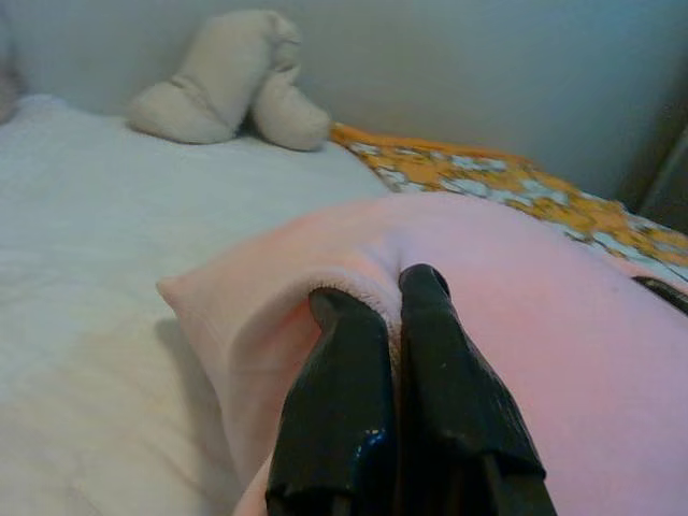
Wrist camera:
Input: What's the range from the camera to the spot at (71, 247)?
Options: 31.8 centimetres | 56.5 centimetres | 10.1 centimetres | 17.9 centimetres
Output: 56.5 centimetres
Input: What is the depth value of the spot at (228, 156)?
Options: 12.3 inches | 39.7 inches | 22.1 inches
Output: 39.7 inches
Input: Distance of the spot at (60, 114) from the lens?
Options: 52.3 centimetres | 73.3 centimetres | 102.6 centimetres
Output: 102.6 centimetres
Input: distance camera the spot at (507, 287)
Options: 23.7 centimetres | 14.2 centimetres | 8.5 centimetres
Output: 14.2 centimetres
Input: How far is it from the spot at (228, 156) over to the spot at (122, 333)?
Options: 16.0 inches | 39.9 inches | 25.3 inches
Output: 25.3 inches
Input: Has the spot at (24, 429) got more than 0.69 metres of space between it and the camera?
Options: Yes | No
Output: No
